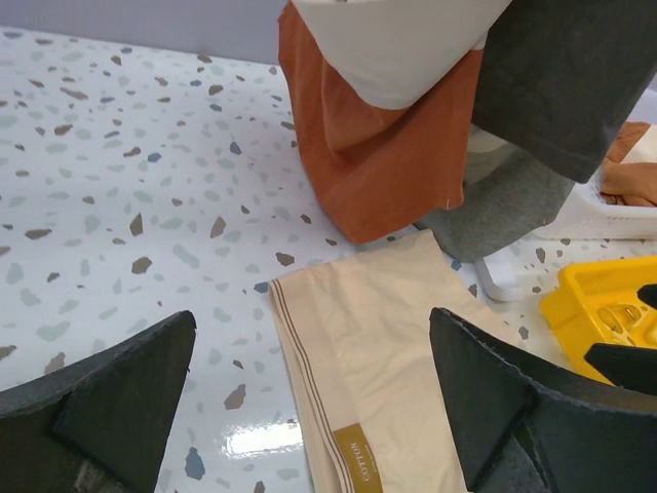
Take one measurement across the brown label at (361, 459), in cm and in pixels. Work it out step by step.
True size ≈ 2.1 cm
Edges: (347, 465), (372, 456)
Size in pixels = √((372 − 347)² + (465 − 456)²) = 27 px
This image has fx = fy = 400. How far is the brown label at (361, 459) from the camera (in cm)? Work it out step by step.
Depth = focal length × true size ÷ size in pixels = 400 × 2.1 ÷ 27 = 31.1 cm
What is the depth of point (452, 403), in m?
0.12
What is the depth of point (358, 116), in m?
0.32
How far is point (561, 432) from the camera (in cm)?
6.6
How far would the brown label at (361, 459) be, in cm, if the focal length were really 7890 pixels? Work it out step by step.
Depth = focal length × true size ÷ size in pixels = 7890 × 2.1 ÷ 27 = 613.7 cm
